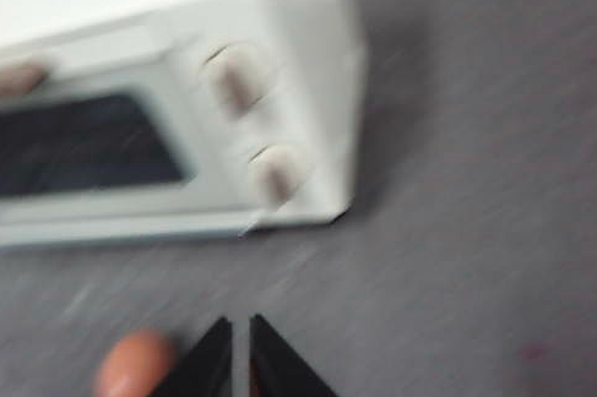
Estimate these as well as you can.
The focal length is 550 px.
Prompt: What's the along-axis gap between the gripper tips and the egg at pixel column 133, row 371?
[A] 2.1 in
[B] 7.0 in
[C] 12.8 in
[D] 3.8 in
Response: B

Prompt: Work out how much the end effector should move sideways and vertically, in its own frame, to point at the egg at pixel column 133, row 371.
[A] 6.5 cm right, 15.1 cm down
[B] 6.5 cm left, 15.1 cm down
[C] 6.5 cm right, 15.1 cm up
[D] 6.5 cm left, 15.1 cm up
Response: B

